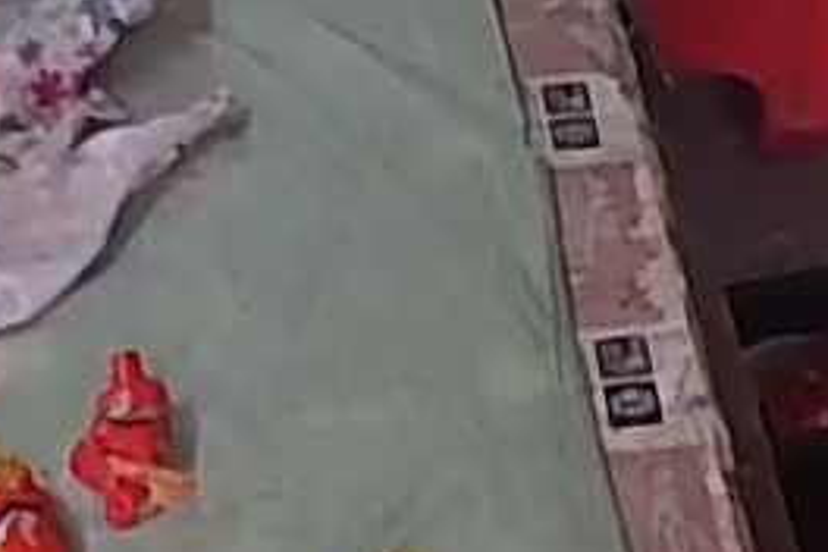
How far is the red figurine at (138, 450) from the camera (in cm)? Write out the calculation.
Edges: (111, 354), (164, 514)
Real span ≈ 3.8 cm
Span in the image = √((164 − 111)² + (514 − 354)²) = 169 px
Focal length ≈ 1760 px
Depth = focal length × real span ÷ span in the image = 1760 × 3.8 ÷ 169 = 39.6 cm
